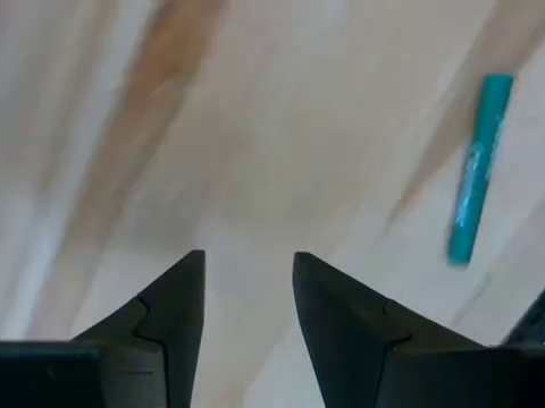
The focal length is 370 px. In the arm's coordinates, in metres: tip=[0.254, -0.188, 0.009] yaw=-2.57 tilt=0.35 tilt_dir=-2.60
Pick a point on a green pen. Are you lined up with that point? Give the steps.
Green pen: at (479, 170)
Where the gripper would land: (244, 258)
Offset right in the picture: about 0.092 m
Offset up in the picture: about 0.021 m
Picture right, in the arm's axes = (cos(yaw), sin(yaw)) = (cos(-2.57), sin(-2.57)) = (-0.841, -0.541)
Picture up, in the arm's axes = (-sin(yaw), cos(yaw)) = (0.541, -0.841)
Move = offset right * picture right + offset up * picture up = 0.092 * (-0.841, -0.541) + 0.021 * (0.541, -0.841) = (-0.066, -0.067) m
Goal = tip + move = (0.254, -0.188) + (-0.066, -0.067) = (0.188, -0.255) m
Length of the move = sqrt((-0.066)^2 + (-0.067)^2) = 0.094 m
Lined up (within 0.02 m)? 0.094 >= 0.02, so no
